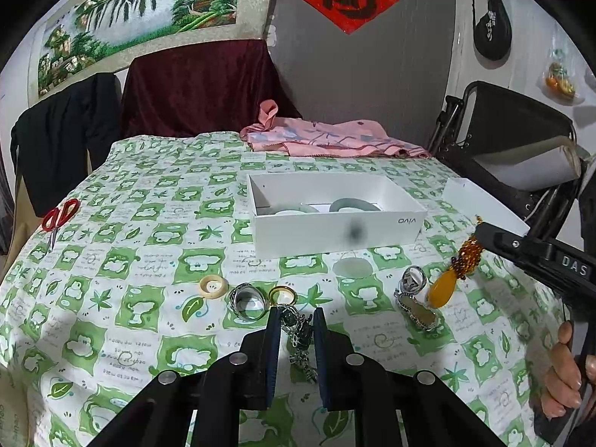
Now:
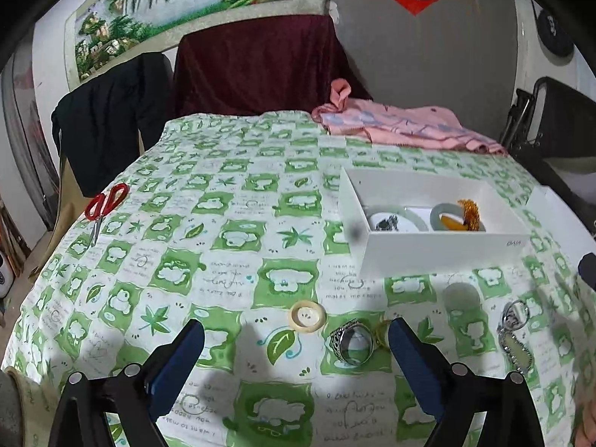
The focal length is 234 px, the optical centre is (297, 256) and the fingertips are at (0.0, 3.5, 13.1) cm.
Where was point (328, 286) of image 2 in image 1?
[231, 265]
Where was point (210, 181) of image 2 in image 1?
[147, 194]
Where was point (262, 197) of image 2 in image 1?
[187, 205]
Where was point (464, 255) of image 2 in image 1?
[353, 234]
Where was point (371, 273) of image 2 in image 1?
[268, 254]
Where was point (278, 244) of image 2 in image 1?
[195, 238]
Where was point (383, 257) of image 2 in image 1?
[272, 238]
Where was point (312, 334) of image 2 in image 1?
[217, 299]
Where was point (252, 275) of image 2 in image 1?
[174, 261]
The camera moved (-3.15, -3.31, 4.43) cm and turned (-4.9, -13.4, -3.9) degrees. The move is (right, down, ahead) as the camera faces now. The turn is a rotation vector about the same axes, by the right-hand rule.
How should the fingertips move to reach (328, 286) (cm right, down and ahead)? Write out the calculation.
In image 1: (231, 265)
Lens distortion: small
With the camera's turn undone = (231, 265) rotated by (4.9, 13.4, 3.9) degrees = (288, 242)
Disparity in y = 242 − 286 = -44 px
Pixels from centre = 242 − 256 = -14 px
Depth = (focal length × move down − pixels from centre × move ahead) ÷ disparity = (234 × (-3.31) − (-14) × 4.43) ÷ (-44) = (-774.54 − (-62.02)) ÷ (-44) = -712.52 ÷ (-44) = 16.2 cm
Right of the camera = (x − centre x) × depth ÷ focal length = (328 − 297) × 16.2 ÷ 234 = 2.1 cm
Down from the camera = (y − centre y) × depth ÷ focal length = (286 − 256) × 16.2 ÷ 234 = 2.1 cm
Offset = (right, down, depth) − fingertips = (2.1, 2.1, 16.2) − (0.0, 3.5, 13.1) = (2.1, -1.4, 3.1) cm
Would the fingertips close on that exact spot? no
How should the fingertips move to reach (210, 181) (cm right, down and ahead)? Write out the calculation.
In image 1: (147, 194)
Lens distortion: too large to triangulate
Depth by eye ≈ 27.9 cm
Right of the camera ≈ -11.4 cm
Down from the camera ≈ -9.8 cm
Offset = (right, down, depth) − fingertips = (-11.4, -9.8, 27.9) − (0.0, 3.5, 13.1) = (-11.4, -13.3, 14.8) cm
Would the fingertips close on that exact spot? no
